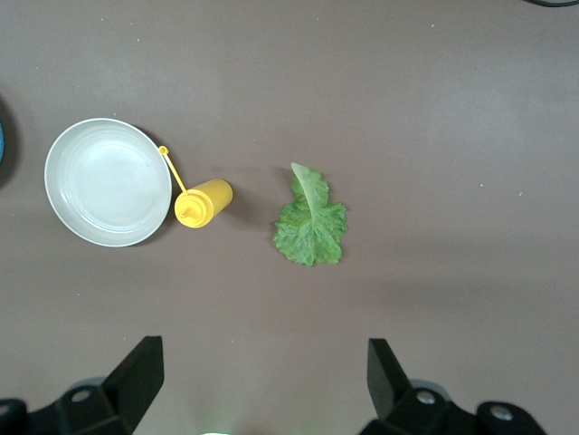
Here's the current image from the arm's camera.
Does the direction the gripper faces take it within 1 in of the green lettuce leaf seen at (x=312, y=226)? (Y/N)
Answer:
N
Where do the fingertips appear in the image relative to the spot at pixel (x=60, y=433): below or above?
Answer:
above
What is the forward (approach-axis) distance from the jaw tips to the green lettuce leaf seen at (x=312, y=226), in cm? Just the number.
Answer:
38.4
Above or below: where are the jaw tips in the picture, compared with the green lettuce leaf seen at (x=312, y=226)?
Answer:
below
